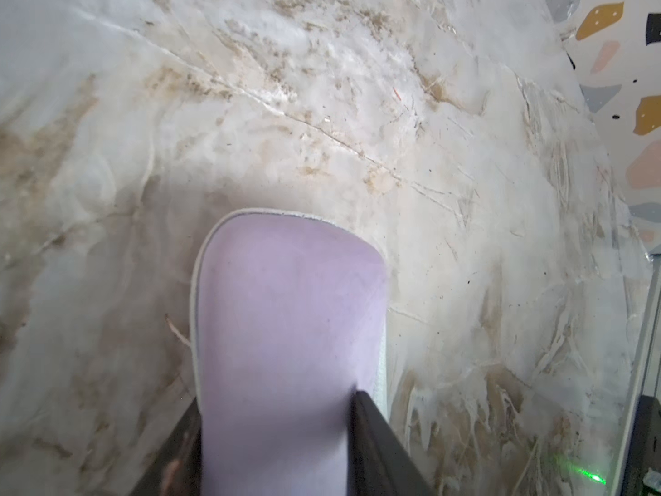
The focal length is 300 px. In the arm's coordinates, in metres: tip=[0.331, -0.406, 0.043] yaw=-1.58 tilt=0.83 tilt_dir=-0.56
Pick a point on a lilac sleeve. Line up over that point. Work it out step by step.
Lilac sleeve: at (290, 311)
Spot straight below the gripper: (286, 407)
Error right in the picture ≈ -0.008 m
Error up in the picture ≈ 0.028 m
Picture right, in the arm's axes = (cos(yaw), sin(yaw)) = (cos(-1.58), sin(-1.58)) = (-0.009, -1.000)
Picture up, in the arm's axes = (-sin(yaw), cos(yaw)) = (1.000, -0.009)
Move = error right × picture right + error up × picture up = -0.008 × (-0.009, -1.000) + 0.028 × (1.000, -0.009) = (0.028, 0.008) m
Target = tip + move = (0.331, -0.406) + (0.028, 0.008) = (0.359, -0.398) m
Distance to move = √(0.028² + 0.008²) = 0.029 m
Lined up already (within 0.02 m)? 0.029 ≥ 0.02, so no
